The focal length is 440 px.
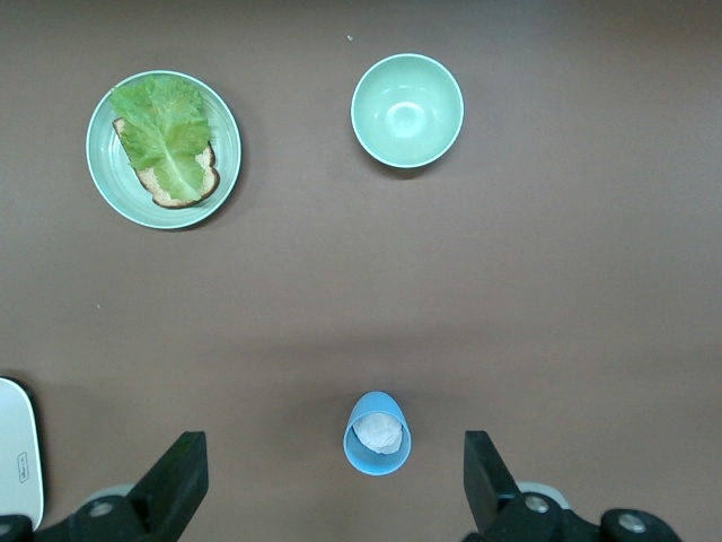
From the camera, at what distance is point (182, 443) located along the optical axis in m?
0.140

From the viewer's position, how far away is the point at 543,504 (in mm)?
102

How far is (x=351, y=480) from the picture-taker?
61.8cm

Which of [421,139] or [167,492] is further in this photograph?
[421,139]

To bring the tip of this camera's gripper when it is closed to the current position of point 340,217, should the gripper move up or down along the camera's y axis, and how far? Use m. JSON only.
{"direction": "up", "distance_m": 0.140}

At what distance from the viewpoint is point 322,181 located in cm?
58.5

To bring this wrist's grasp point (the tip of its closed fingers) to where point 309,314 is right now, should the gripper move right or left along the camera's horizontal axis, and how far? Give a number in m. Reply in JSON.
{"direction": "left", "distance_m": 0.065}

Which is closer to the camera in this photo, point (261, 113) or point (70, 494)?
point (261, 113)

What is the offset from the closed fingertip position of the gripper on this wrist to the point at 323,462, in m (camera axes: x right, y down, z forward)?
(-0.048, 0.202, 0.451)

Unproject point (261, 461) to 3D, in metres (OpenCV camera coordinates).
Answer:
(-0.146, 0.263, 0.616)

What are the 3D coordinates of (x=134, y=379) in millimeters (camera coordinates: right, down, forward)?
(-321, 146, 607)

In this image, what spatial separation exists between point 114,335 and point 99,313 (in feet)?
0.121

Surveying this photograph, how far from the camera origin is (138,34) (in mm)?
572

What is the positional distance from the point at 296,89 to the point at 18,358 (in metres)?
0.535

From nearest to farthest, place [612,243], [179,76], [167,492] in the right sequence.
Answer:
1. [167,492]
2. [179,76]
3. [612,243]

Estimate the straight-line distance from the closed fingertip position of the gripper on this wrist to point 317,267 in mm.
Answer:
439

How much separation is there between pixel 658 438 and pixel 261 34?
0.777m

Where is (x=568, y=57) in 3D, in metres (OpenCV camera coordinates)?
(0.268, -0.288, 0.571)

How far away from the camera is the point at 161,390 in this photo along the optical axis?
0.608 m

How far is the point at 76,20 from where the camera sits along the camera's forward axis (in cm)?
57.0

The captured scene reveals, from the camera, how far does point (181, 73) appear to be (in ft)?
1.800

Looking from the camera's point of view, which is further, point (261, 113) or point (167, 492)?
point (261, 113)

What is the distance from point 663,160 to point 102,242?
76.7 cm

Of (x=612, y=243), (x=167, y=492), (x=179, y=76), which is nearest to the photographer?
(x=167, y=492)

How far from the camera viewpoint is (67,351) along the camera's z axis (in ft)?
1.983

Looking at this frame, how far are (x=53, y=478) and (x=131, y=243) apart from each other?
0.357 meters

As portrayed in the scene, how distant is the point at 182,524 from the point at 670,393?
2.242 ft
